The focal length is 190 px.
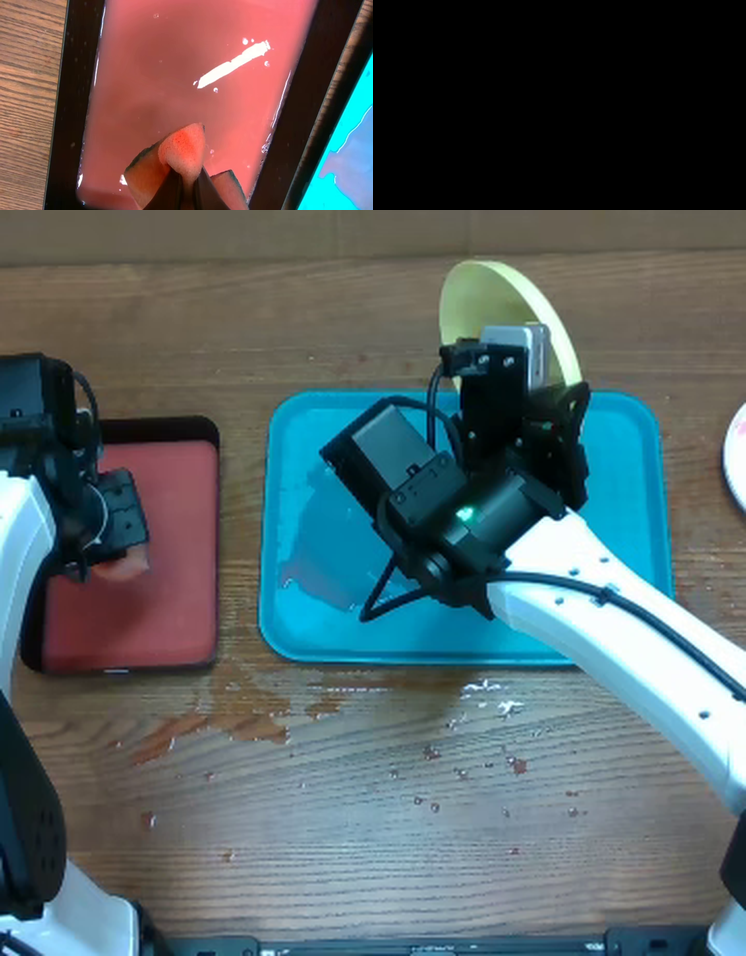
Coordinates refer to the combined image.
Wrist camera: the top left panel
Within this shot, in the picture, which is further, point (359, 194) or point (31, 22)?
point (359, 194)

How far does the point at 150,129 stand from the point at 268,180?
119mm

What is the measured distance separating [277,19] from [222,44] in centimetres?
5.1

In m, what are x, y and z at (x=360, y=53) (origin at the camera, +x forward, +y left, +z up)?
(0.172, -0.159, 0.048)

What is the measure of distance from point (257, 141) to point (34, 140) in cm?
21.3

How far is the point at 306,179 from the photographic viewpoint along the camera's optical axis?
0.192 m

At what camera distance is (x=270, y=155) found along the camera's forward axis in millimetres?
178

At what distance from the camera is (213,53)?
164mm

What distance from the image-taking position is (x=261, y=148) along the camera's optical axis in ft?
0.602

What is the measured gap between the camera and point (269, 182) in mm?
173

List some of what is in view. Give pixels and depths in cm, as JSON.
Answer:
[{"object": "orange sponge", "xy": [183, 148], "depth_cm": 9.9}, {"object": "small red tray", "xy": [175, 70], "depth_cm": 16.6}]

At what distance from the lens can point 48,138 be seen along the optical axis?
0.584 ft

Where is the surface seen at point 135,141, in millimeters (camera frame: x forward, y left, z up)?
(177, 48, -34)

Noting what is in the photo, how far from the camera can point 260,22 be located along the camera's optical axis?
0.527 feet

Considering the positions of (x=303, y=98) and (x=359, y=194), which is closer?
(x=303, y=98)

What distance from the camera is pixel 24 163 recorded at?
7.17 inches

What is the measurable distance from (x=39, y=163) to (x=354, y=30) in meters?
0.319

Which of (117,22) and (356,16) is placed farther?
(117,22)
